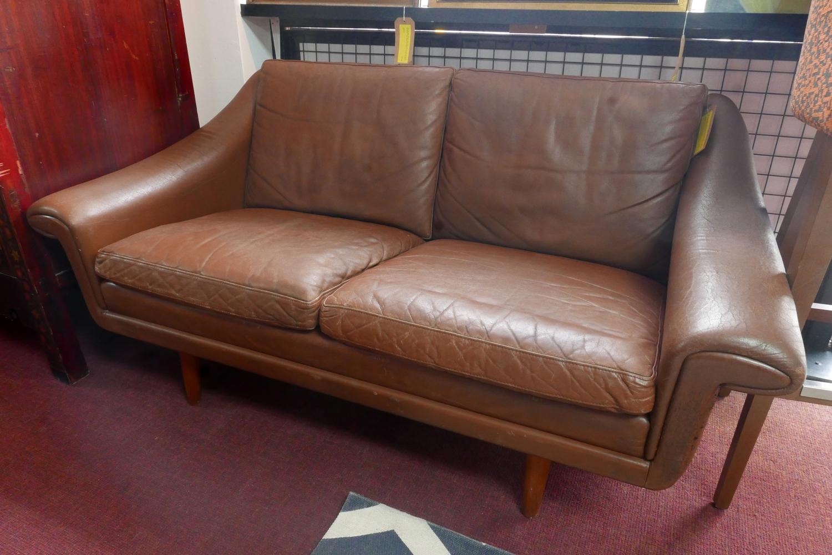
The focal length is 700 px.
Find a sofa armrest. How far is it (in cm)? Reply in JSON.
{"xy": [726, 283], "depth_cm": 113.4}
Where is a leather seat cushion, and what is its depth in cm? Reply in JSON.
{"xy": [510, 322], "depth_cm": 122.2}
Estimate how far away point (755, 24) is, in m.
1.562
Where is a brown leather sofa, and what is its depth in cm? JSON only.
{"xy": [459, 259], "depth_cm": 151.1}
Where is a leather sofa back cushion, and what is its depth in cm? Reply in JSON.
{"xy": [568, 165], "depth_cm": 156.2}
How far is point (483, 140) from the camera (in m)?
1.644
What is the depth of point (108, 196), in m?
1.599
